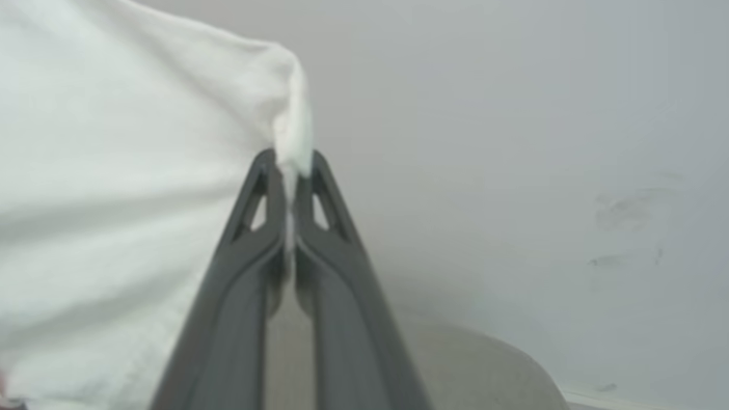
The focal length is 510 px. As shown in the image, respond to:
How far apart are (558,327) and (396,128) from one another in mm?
437

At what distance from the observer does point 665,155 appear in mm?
625

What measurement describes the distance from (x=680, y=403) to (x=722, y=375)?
0.272ft

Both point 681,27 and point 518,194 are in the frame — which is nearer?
point 681,27

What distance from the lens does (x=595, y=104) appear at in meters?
0.576

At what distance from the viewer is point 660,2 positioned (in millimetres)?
502

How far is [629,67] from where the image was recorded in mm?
547

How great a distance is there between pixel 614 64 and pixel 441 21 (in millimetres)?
186

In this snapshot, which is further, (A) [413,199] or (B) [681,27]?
(A) [413,199]

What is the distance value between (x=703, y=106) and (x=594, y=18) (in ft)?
0.565

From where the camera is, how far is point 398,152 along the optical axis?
0.605 meters

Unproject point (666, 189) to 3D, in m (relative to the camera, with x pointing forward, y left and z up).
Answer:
(0.659, -0.355, 0.022)

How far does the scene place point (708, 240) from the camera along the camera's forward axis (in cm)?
71.9

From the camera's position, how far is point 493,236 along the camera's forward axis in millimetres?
698

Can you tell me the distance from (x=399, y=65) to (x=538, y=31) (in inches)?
5.47

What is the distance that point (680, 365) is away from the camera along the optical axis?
90.2 centimetres

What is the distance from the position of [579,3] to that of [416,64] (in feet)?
0.532

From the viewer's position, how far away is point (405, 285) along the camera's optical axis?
75.7 cm

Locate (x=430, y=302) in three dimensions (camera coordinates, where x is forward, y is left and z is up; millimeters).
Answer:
(780, -91, -138)

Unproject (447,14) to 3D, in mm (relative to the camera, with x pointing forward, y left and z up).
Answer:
(497, -81, 189)
